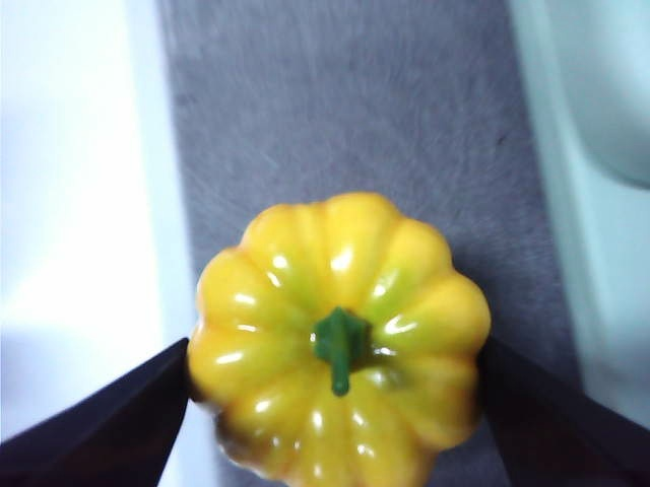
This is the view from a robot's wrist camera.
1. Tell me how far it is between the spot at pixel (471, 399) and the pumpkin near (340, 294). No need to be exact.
Roughly 4 cm.
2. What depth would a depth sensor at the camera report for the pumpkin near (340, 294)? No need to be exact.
Its depth is about 11 cm.
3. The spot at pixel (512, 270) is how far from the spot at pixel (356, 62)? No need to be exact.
Best guess: 12 cm.
